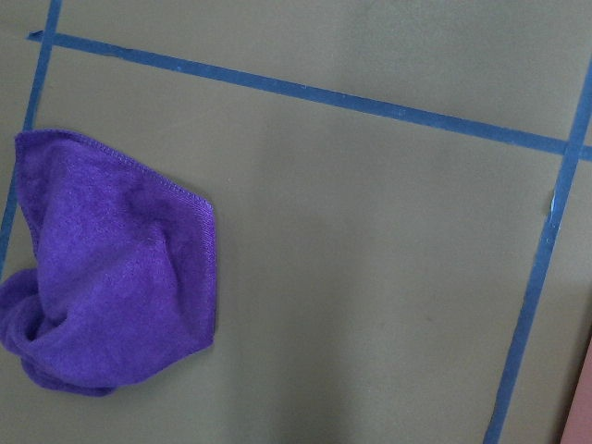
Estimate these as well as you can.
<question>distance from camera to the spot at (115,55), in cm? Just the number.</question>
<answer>33.5</answer>
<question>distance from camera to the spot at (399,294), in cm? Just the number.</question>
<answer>31.1</answer>
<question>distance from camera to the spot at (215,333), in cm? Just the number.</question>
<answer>33.1</answer>
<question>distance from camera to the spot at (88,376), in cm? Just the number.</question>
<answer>28.4</answer>
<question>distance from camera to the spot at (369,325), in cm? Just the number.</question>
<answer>31.4</answer>
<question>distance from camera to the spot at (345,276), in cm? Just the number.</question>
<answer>31.5</answer>
